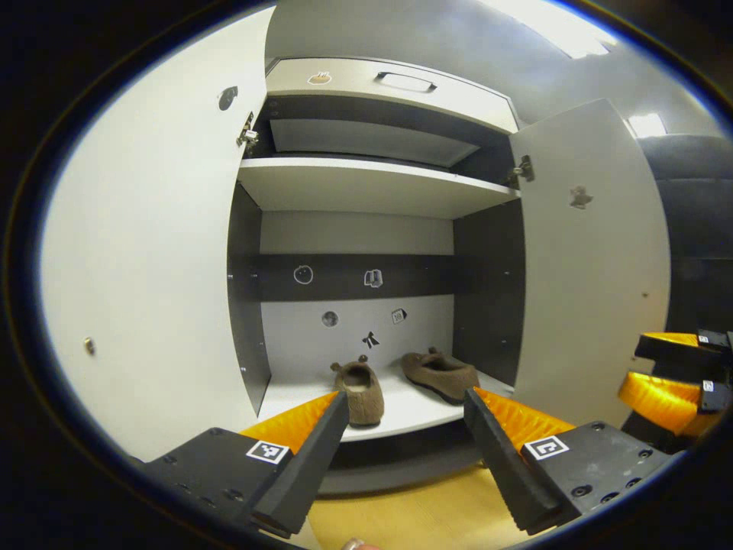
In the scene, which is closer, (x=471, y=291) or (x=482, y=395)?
(x=482, y=395)

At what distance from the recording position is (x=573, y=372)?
237mm

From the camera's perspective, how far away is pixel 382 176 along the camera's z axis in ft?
1.156

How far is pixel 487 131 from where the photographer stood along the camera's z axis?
37.9 centimetres

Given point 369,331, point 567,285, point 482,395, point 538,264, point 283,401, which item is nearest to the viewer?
point 482,395

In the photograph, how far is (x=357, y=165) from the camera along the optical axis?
32.1 centimetres

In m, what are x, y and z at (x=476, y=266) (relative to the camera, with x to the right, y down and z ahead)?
(0.256, -0.024, 0.531)

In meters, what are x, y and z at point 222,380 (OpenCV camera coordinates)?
(-0.161, 0.125, 0.208)

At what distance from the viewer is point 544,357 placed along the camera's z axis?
0.995ft

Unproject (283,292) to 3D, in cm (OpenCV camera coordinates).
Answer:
(-19.5, 4.4, 54.9)

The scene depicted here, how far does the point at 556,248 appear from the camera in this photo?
0.292 meters

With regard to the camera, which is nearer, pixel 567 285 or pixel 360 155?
pixel 567 285

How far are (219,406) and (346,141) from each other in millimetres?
593

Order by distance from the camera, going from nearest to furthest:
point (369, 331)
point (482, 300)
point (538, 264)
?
1. point (538, 264)
2. point (482, 300)
3. point (369, 331)

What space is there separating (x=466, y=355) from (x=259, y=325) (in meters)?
0.515

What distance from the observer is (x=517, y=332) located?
0.387 meters

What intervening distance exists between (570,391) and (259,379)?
0.554 meters

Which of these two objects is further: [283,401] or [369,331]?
[369,331]

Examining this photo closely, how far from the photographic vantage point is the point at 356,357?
23.28 inches

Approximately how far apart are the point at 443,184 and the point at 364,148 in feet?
0.904

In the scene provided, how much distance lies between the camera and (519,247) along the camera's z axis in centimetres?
38.4

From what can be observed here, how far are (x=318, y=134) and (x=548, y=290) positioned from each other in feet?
1.866

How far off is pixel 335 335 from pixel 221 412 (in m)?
0.410
